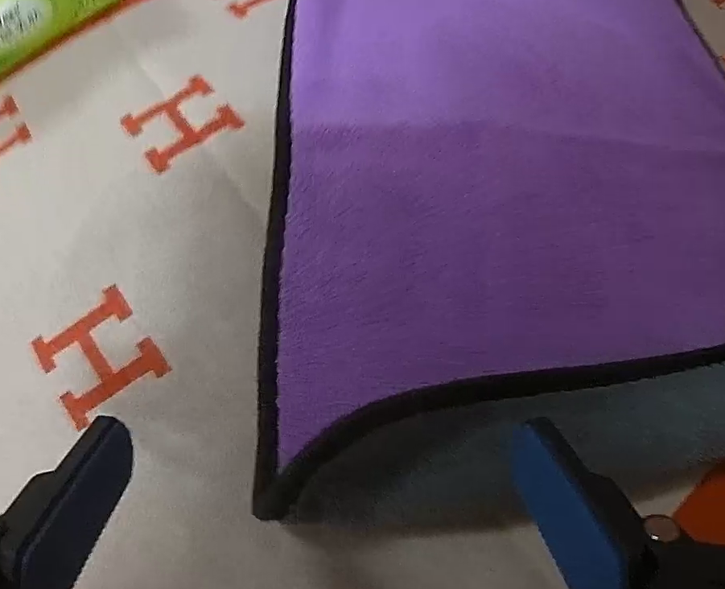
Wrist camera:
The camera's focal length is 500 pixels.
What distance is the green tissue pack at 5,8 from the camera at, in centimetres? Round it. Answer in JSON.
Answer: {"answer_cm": 18}
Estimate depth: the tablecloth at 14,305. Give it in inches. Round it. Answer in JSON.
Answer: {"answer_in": 7}
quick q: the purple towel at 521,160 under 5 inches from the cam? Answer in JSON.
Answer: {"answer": false}
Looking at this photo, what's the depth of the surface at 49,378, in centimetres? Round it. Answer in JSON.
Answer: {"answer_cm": 17}
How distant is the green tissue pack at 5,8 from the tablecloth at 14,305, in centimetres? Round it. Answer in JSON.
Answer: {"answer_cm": 17}
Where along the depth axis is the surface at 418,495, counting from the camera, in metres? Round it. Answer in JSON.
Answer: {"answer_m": 0.15}
